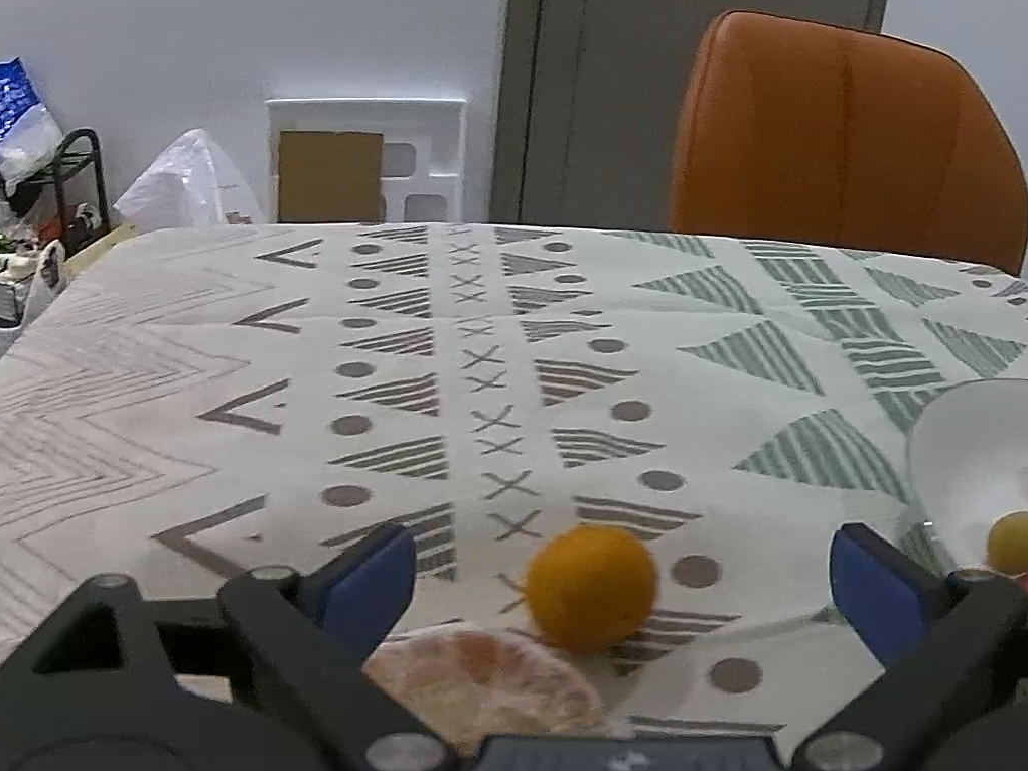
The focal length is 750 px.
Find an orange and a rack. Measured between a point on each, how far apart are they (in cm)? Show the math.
Orange: at (592, 582), depth ≈ 22.3 cm
Rack: at (78, 155), depth ≈ 143.1 cm
Difference across the image ≈ 145.7 cm
Depth difference = 143.1 - 22.3 = 120.8 cm
Total distance = sqrt(difference across the image^2 + depth difference^2) = sqrt(145.7^2 + 120.8^2) = 189.3 cm
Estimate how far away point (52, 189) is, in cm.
140.1
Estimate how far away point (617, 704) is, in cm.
22.0
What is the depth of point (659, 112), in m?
1.72
